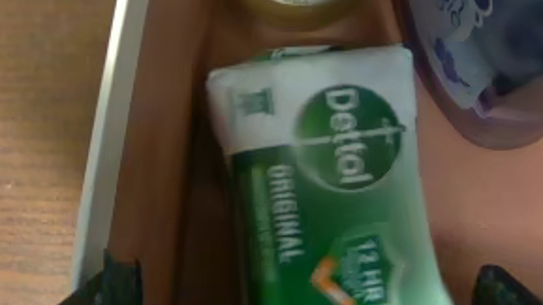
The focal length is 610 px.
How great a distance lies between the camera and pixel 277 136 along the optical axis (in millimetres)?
156

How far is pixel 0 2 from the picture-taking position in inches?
7.70

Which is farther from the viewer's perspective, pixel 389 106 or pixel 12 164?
pixel 12 164

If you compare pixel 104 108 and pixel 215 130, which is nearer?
pixel 104 108

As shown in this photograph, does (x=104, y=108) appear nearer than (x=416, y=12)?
Yes

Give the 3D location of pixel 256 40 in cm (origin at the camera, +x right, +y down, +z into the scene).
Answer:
(-0.4, -3.5, 18.8)

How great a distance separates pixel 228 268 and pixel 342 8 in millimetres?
82

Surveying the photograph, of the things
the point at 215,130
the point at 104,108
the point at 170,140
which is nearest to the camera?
the point at 104,108

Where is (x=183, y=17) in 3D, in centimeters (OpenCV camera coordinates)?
(-1.9, -3.0, 13.5)

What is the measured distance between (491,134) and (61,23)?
13.7cm

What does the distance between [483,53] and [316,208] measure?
55 mm

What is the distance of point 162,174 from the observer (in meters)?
0.14

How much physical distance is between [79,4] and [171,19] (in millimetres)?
86

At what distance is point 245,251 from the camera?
15.6 cm

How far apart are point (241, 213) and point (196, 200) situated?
3.0 centimetres

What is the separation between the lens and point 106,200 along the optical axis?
9.6 cm

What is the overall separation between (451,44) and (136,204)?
87 millimetres

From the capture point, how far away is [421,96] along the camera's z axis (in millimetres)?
188

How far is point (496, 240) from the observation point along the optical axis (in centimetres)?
18.2

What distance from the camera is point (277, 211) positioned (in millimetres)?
153

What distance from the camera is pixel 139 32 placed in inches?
3.92

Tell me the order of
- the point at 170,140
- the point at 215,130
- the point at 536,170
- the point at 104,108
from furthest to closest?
the point at 536,170 → the point at 215,130 → the point at 170,140 → the point at 104,108

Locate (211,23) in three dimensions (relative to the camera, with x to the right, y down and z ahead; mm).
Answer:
(-18, -39, 181)
